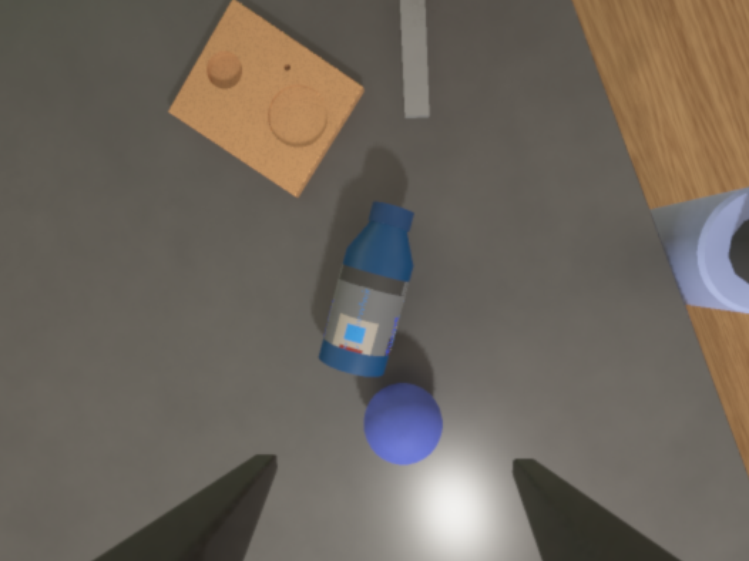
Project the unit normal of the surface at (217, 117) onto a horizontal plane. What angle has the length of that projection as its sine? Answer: 0°
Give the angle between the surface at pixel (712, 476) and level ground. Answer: 0°
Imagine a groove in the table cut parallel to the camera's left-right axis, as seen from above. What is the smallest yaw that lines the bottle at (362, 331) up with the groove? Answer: 75°
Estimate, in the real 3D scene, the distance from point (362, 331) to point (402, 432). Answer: 7.1 cm
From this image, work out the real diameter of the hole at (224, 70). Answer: 2.6 cm
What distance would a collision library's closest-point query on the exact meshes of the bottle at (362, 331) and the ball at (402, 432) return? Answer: 1.0 cm
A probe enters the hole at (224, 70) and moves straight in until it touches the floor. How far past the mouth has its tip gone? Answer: 0.7 cm
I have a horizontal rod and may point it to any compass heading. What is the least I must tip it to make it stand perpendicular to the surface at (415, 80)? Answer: 90°
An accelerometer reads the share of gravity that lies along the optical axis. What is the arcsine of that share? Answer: 85°
